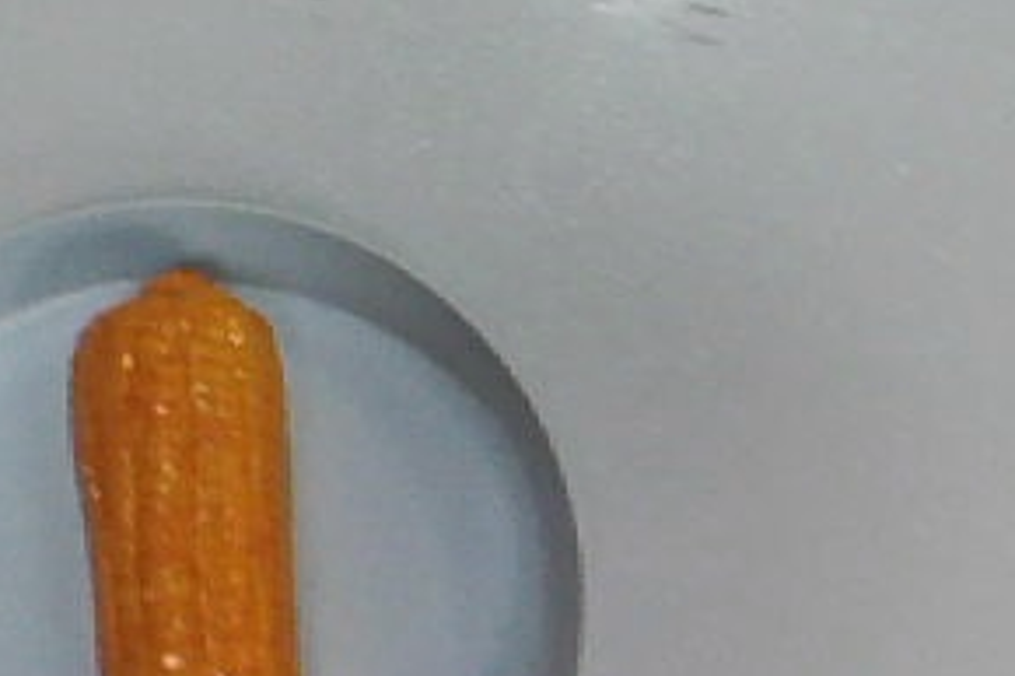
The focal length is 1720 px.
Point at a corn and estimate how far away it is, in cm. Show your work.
Location: (190, 586)
Opposite edges: (95, 615), (294, 603)
Size in the image = sqrt((294 - 95)^2 + (615 - 603)^2) = 199 px
Real size ≈ 3.9 cm
Distance from the camera = focal length * real size / size in the image = 1720 * 3.9 / 199 = 33.7 cm
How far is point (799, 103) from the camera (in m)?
0.405
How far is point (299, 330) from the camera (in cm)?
39.2
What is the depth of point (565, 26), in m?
0.410
